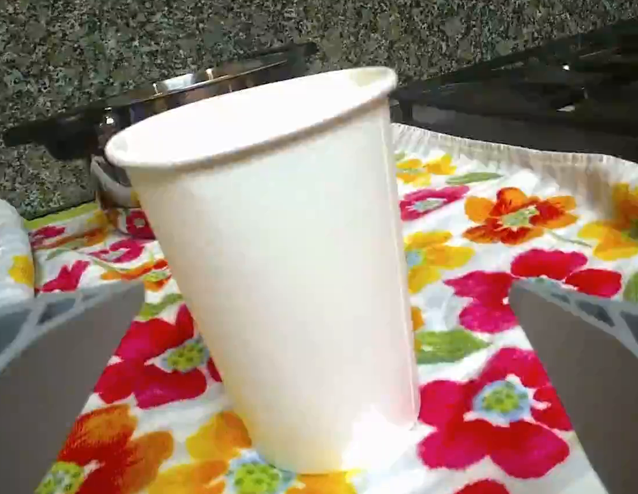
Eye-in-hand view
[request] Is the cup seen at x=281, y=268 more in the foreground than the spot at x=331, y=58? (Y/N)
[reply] Y
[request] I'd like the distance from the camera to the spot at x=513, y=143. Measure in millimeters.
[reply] That's 397 mm.
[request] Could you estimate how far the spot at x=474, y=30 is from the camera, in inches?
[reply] The depth is 27.6 in.
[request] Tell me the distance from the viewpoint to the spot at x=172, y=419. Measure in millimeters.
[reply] The depth is 217 mm.
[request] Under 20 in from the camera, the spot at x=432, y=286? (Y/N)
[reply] Y
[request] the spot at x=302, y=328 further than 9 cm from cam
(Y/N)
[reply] Y
